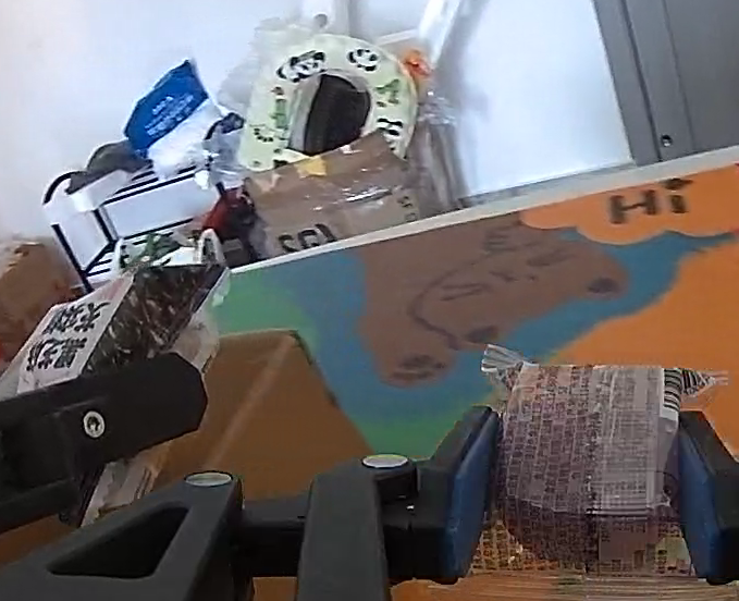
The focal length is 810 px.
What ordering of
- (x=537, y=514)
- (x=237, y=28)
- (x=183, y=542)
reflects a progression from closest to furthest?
1. (x=183, y=542)
2. (x=537, y=514)
3. (x=237, y=28)

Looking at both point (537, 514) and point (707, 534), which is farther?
point (537, 514)

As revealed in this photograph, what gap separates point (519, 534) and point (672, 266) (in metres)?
0.342

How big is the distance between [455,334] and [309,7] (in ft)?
5.186

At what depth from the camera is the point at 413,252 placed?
0.569m

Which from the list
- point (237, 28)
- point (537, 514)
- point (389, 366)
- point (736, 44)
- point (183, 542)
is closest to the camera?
point (183, 542)

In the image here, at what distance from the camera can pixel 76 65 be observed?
2226mm

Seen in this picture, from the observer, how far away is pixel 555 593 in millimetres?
127

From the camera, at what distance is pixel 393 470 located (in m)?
0.104

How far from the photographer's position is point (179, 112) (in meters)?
2.127

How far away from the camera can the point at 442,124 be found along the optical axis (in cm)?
192.3

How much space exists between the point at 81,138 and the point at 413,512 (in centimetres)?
248.3

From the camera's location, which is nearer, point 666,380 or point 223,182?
point 666,380

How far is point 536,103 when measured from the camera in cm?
193.9

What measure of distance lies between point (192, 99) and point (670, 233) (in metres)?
1.869

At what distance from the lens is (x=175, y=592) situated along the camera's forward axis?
7.4 centimetres

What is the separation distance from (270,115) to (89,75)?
820 mm

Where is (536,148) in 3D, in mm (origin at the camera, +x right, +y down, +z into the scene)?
(415, -383, 2004)

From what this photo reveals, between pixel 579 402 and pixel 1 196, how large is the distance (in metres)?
2.798

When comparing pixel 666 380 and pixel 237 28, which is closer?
pixel 666 380

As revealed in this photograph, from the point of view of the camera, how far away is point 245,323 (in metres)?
0.574

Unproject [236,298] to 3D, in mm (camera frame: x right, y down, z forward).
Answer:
(-102, 0, 616)

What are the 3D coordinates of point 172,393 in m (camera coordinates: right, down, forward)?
(-0.042, 0.019, 0.167)
